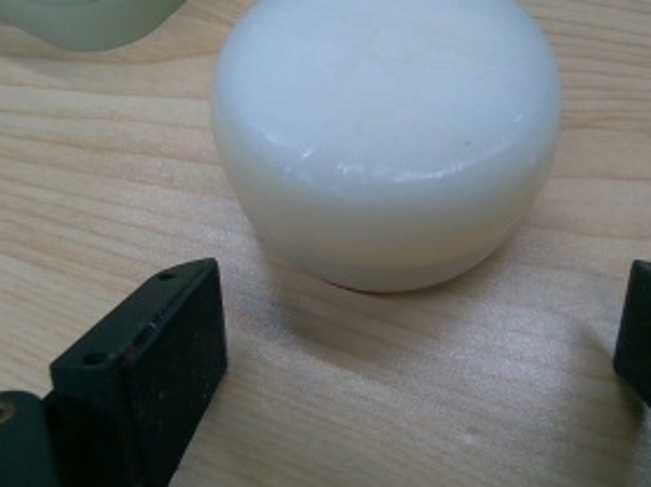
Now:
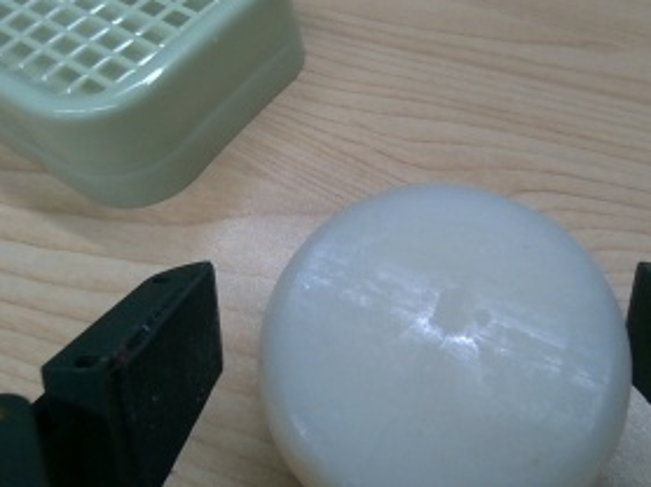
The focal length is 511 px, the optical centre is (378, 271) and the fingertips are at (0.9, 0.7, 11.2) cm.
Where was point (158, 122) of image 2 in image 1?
out of view
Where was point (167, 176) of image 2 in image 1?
[129, 14]
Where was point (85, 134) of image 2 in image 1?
out of view
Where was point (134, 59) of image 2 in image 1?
out of view
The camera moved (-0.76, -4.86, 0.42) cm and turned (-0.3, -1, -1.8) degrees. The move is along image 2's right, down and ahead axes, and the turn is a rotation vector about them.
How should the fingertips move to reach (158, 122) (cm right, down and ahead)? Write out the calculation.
Same point in image 1: out of view, so can't triangulate
Depth by eye ≈ 12.4 cm
Right of the camera = (x - centre x) * depth / focal length = (158 - 378) * 12.4 / 511 = -5.3 cm
Down from the camera = (y - centre y) * depth / focal length = (122 - 271) * 12.4 / 511 = -3.6 cm
From the fingertips = (right, down, depth) - fingertips = (-5.3, -3.6, 12.4) - (0.9, 0.7, 11.2) = (-6.2, -4.3, 1.2) cm
Between the fingers? no
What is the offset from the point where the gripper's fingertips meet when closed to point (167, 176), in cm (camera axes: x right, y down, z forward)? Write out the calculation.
Same point in image 1: (129, 14)
Lens distortion: small
Without the rotation = (129, 14) rotated by (0.3, 1, 1.8) degrees = (147, 5)
Disparity in y = 5 - 176 = -171 px
Pixels from centre = 5 - 271 = -266 px
Depth = (focal length * move down - pixels from centre * move ahead) / disparity = (511 * (-4.86) - (-266) * 0.42) / (-171) = (-2483.46 - (-111.72)) / (-171) = -2371.74 / (-171) = 13.9 cm
Right of the camera = (x - centre x) * depth / focal length = (167 - 378) * 13.9 / 511 = -5.7 cm
Down from the camera = (y - centre y) * depth / focal length = (176 - 271) * 13.9 / 511 = -2.6 cm
From the fingertips = (right, down, depth) - fingertips = (-5.7, -2.6, 13.9) - (0.9, 0.7, 11.2) = (-6.6, -3.3, 2.7) cm
Between the fingers? no
